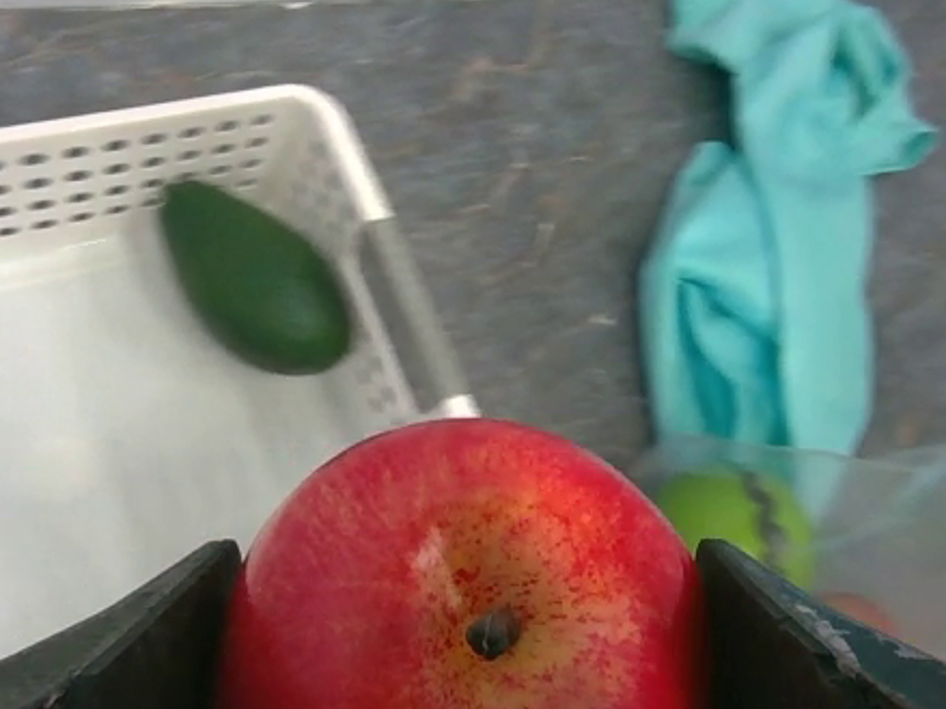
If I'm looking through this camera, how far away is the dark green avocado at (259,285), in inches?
about 13.5 in
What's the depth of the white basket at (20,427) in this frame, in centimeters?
about 34.4 cm
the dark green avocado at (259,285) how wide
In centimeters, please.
about 5.3 cm
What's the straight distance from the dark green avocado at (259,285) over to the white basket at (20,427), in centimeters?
about 11.5 cm
